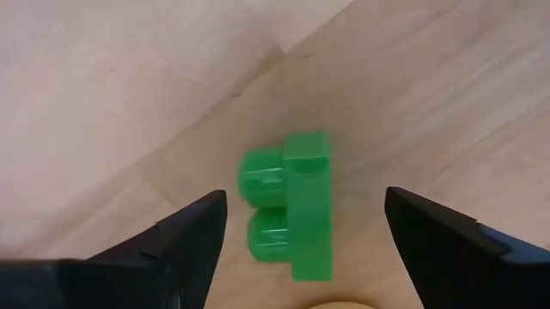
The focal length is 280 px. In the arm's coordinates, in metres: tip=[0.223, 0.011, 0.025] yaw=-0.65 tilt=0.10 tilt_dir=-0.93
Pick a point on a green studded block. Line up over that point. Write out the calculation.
Green studded block: at (291, 206)
Going straight down, the gripper lands at: (301, 203)
Gap right in the image: about -0.004 m
Gap up in the image: about -0.002 m
Image right, in the arm's axes = (cos(yaw), sin(yaw)) = (cos(-0.65), sin(-0.65)) = (0.796, -0.605)
Image up, in the arm's axes = (-sin(yaw), cos(yaw)) = (0.605, 0.796)
Move = gap right * image right + gap up * image up = -0.004 * (0.796, -0.605) + (-0.002) * (0.605, 0.796) = (-0.004, 0.001) m
New position = tip + move = (0.223, 0.011) + (-0.004, 0.001) = (0.219, 0.012) m
Length of the move = sqrt((-0.004)^2 + 0.001^2) = 0.004 m
Lined up already (within 0.02 m)? 0.004 < 0.02, so yes
